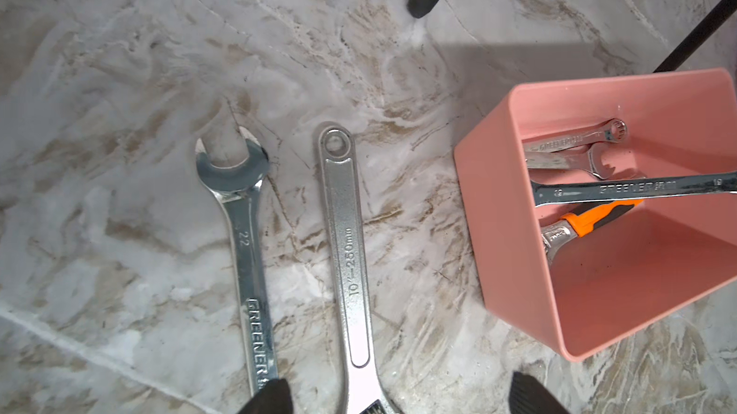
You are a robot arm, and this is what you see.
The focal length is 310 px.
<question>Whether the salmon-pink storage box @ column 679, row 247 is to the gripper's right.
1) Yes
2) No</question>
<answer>1) Yes</answer>
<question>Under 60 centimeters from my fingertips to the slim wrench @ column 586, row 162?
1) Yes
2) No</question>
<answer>1) Yes</answer>
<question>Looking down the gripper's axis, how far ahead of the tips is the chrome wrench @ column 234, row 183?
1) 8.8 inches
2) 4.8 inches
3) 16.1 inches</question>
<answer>2) 4.8 inches</answer>
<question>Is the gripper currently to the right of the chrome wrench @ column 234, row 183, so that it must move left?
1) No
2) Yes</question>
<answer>2) Yes</answer>
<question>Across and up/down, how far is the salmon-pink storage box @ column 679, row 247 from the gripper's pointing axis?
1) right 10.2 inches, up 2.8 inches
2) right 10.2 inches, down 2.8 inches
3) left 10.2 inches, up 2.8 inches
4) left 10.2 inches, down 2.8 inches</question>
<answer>2) right 10.2 inches, down 2.8 inches</answer>
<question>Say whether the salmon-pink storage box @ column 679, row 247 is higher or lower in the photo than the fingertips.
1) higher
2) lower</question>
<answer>1) higher</answer>
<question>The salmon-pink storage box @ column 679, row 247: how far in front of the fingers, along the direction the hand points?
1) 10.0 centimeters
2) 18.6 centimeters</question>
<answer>2) 18.6 centimeters</answer>
